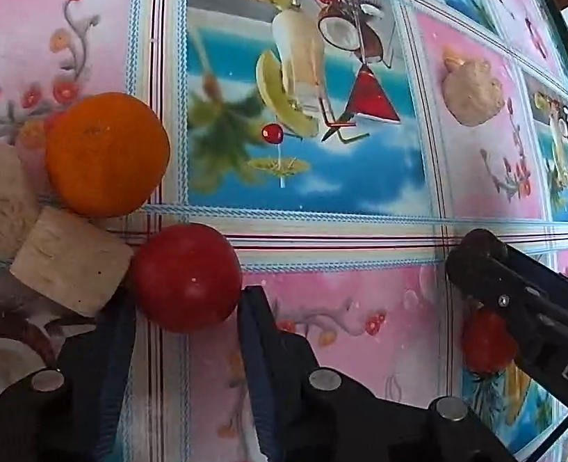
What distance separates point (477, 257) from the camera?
18.2 cm

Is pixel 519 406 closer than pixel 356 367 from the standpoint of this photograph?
No

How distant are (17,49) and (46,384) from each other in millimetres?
113

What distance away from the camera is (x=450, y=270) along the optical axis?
193 mm

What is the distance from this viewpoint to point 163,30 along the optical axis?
145mm

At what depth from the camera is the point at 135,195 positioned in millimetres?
107

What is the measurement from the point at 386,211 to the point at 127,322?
125 millimetres

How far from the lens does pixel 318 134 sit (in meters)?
0.17

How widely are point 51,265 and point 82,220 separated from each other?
0.052ft

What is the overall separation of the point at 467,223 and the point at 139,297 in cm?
18.1

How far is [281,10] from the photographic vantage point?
177 millimetres

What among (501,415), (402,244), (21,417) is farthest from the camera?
(501,415)

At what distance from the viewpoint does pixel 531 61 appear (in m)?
0.33

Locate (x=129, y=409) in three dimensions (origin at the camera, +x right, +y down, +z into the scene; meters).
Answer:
(-0.045, 0.057, 0.120)

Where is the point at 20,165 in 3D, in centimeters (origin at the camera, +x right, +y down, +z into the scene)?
(-6.8, -1.6, 9.6)

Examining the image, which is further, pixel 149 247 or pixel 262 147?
pixel 262 147

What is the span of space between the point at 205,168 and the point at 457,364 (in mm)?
160

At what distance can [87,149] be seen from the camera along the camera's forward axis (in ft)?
0.32

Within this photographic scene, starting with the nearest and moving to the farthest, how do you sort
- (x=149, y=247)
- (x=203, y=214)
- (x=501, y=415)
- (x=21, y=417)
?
(x=21, y=417) → (x=149, y=247) → (x=203, y=214) → (x=501, y=415)

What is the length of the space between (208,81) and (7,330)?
11.2 cm

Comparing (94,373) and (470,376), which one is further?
(470,376)

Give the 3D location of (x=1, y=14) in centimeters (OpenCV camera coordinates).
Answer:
(-9.7, -7.7, 11.3)

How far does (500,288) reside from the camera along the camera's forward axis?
6.59 inches
